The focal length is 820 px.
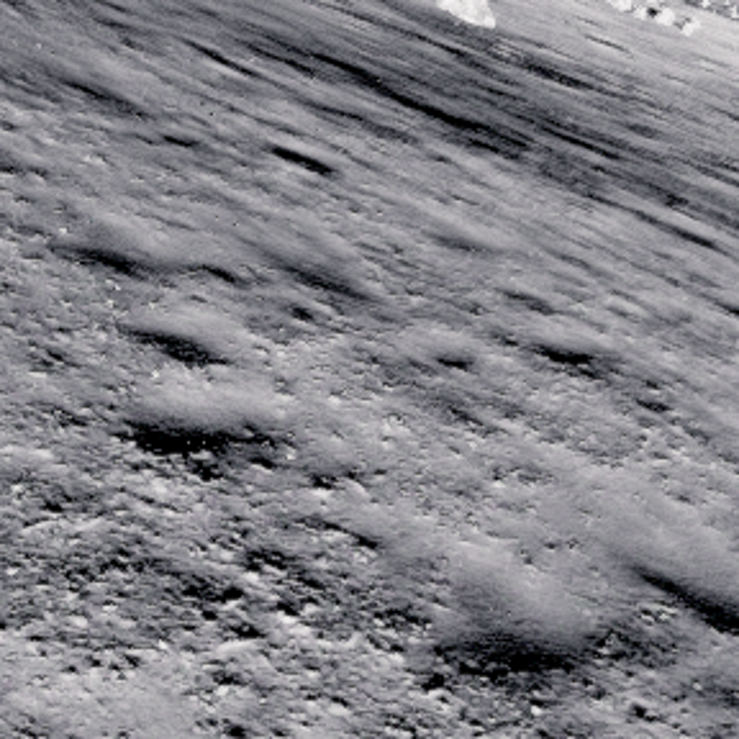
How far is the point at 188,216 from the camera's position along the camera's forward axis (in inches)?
292

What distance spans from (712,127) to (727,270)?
43.8ft

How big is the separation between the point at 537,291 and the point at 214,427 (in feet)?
15.9

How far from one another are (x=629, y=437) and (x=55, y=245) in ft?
15.2

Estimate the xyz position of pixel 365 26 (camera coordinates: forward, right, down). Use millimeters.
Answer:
(18991, -114, -7050)

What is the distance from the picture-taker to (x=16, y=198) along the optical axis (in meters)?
6.60

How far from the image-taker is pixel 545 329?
7963mm

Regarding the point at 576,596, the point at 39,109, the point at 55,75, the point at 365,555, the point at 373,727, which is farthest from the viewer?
the point at 55,75

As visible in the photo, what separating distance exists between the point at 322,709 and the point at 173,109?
315 inches

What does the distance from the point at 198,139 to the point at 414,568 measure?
6300 millimetres

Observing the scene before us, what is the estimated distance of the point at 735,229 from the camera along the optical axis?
14732 millimetres

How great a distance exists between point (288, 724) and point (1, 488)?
1.82 metres

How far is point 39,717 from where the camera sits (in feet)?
9.55

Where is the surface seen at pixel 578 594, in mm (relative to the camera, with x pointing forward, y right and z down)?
(4650, 1215, 1322)

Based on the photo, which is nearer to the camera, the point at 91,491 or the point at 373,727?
the point at 373,727

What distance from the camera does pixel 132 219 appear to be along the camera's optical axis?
6980mm

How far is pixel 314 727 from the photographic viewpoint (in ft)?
10.7

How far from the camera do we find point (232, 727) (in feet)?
10.3

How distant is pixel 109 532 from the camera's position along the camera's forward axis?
3.86 m

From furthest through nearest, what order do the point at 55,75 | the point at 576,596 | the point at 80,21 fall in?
the point at 80,21 > the point at 55,75 > the point at 576,596

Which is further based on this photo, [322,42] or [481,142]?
[322,42]

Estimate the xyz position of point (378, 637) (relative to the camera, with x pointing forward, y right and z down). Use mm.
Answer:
(3834, 42, 1314)

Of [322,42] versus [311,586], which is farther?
[322,42]
